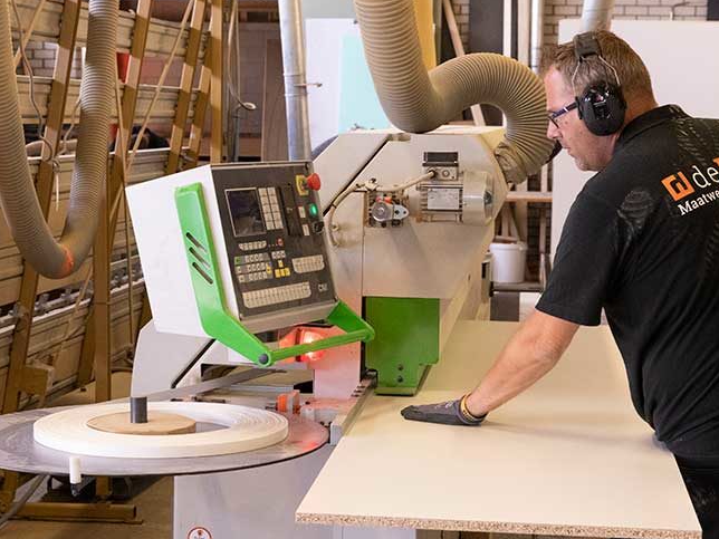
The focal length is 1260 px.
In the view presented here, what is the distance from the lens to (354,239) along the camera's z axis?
2644 millimetres

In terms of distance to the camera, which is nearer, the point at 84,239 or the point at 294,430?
the point at 294,430

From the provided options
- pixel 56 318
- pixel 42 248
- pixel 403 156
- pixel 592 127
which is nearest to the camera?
pixel 592 127

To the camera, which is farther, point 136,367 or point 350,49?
point 350,49

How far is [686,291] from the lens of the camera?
2.18 metres

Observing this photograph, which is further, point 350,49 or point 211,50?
point 350,49

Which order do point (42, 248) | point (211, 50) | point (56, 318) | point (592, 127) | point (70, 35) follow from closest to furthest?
point (592, 127) → point (42, 248) → point (70, 35) → point (56, 318) → point (211, 50)

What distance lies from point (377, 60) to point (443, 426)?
784mm

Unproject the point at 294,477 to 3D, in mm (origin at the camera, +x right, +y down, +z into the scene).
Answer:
(-135, 429, 2599)

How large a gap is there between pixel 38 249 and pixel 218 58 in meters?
2.59

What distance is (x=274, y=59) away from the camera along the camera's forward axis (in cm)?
983

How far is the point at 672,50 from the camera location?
8.72 m

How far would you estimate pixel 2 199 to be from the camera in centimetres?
328

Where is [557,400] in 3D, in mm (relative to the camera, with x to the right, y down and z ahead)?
(426, 281, 2737)

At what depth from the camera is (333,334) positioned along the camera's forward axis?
8.70ft

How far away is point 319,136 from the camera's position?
9.77 metres

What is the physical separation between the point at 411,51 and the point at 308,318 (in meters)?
0.63

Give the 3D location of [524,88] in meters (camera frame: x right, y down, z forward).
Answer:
(0.39, -0.43, 3.04)

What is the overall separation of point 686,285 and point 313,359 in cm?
83

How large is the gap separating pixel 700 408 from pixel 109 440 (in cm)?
101

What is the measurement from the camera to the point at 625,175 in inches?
86.3

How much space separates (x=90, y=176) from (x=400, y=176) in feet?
4.71

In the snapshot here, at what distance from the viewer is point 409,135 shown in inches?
108
